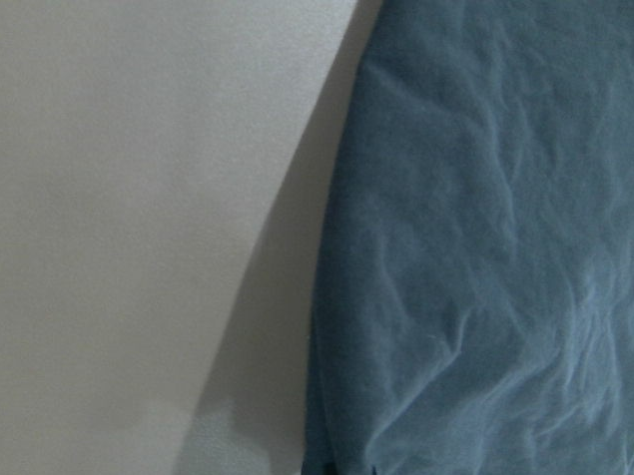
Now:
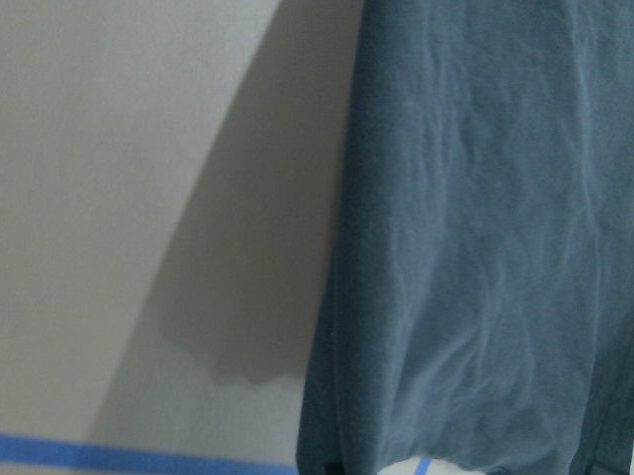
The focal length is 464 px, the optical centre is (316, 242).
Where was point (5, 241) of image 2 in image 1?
out of view
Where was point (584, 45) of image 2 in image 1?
out of view
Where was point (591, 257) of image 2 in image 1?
out of view
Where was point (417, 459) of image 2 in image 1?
out of view
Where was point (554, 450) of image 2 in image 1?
out of view
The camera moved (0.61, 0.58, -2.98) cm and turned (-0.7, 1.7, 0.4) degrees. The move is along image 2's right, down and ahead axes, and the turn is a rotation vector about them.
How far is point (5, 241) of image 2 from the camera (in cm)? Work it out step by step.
In image 1: out of view, so can't triangulate
Estimated depth ≈ 13.7 cm
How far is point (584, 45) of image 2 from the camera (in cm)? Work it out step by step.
In image 1: out of view, so can't triangulate
Estimated depth ≈ 27.0 cm
